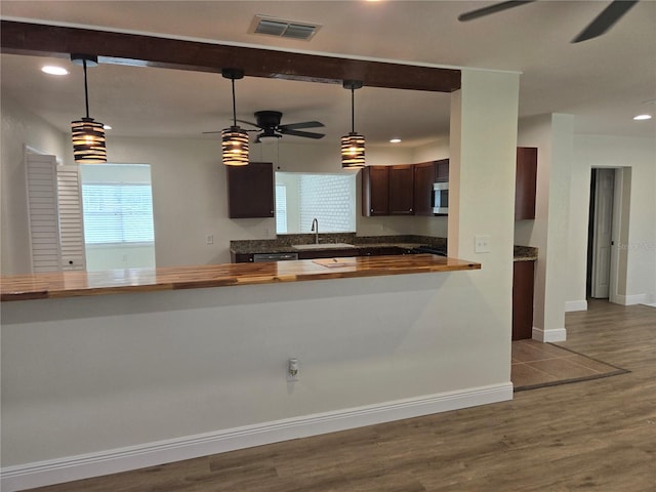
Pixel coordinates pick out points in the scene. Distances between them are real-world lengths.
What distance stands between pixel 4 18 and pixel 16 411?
80.7 inches

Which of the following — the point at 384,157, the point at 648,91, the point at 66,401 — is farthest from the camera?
the point at 384,157

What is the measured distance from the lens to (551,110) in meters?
4.25

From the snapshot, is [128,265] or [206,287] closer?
[206,287]

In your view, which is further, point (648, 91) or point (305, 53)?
point (648, 91)

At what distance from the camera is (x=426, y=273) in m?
2.89

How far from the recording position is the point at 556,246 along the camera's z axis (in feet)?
15.0

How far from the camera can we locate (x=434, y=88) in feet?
9.74

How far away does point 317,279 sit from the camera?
8.13 feet

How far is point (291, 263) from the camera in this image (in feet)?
9.66

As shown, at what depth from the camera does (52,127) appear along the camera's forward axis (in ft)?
15.3

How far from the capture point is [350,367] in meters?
2.83

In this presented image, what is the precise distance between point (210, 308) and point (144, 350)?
0.44 m

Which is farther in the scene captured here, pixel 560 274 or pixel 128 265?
pixel 128 265

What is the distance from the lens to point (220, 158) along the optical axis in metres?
5.77

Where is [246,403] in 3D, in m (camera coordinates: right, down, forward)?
(-0.51, 0.99, 2.62)

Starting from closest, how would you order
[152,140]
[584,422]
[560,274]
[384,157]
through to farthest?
[584,422]
[560,274]
[152,140]
[384,157]

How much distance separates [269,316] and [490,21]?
2.08 meters

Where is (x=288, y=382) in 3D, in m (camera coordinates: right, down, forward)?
(-0.25, 0.88, 2.69)

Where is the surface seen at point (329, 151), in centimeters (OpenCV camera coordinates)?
(2, -141, 621)

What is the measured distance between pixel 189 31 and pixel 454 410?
3.04 metres

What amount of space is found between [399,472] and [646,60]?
310 centimetres

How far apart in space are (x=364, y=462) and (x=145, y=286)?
161 cm
